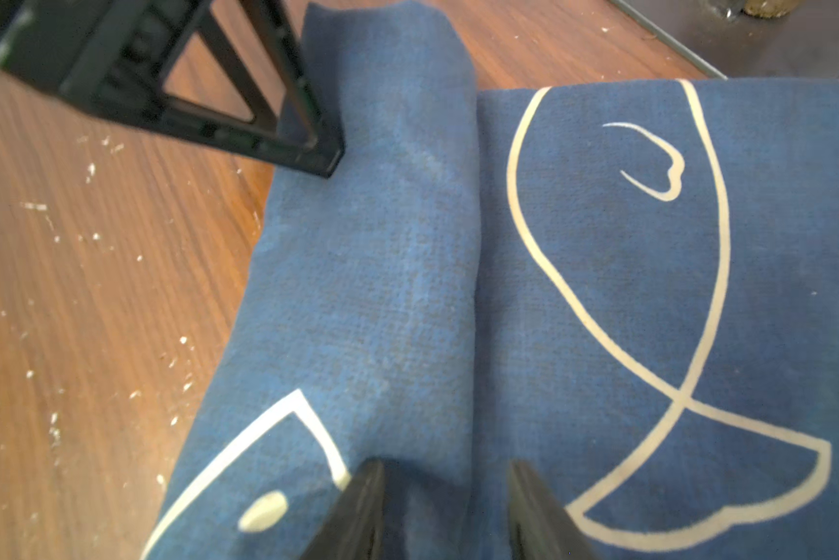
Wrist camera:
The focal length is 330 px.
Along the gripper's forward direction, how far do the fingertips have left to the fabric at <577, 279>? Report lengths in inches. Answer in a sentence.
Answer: For the fingertips to be even with the fabric at <577, 279>, the arm must advance 2.8 inches.
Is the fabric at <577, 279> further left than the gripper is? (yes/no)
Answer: No.
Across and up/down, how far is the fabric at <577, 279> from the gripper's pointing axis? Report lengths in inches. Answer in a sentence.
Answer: To center the fabric at <577, 279> on the tool axis, the gripper moves 2.7 inches right and 1.1 inches up.
